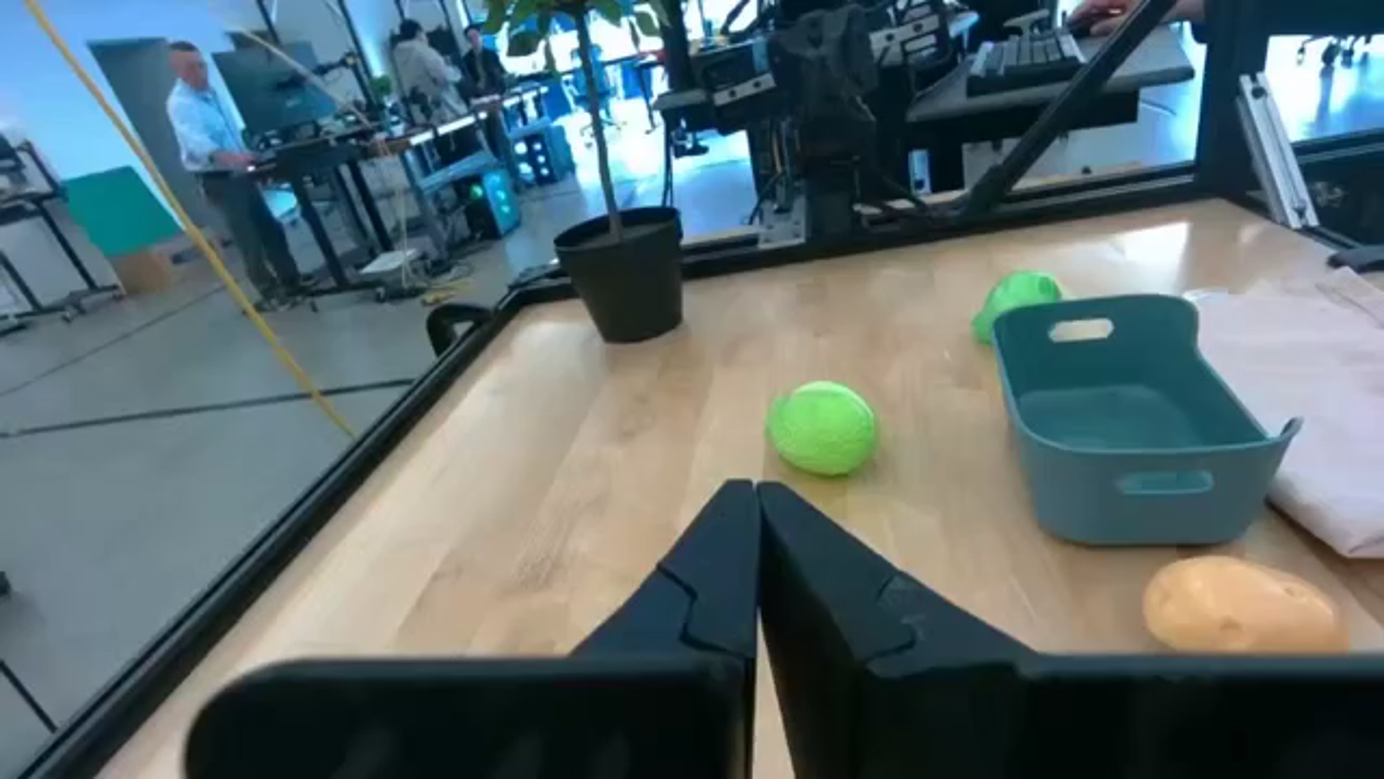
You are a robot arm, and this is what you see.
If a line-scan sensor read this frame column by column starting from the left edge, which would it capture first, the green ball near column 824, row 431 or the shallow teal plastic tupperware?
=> the green ball
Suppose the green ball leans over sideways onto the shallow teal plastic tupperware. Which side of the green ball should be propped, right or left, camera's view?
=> right
